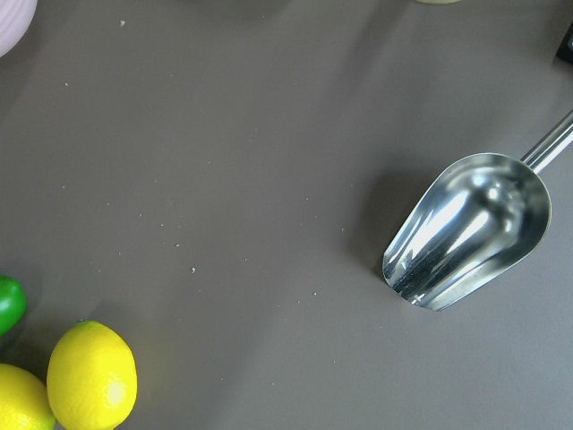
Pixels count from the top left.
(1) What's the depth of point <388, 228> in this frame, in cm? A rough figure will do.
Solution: About 38 centimetres from the camera.
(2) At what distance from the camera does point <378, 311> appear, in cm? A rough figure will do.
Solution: It's 37 centimetres away.
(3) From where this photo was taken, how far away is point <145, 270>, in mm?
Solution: About 382 millimetres from the camera.
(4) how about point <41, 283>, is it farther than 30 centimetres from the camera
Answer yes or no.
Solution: yes
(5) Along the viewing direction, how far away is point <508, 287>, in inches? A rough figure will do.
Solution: Estimated at 15 inches.
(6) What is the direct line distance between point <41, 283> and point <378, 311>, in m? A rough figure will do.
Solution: Straight line: 0.31 metres.
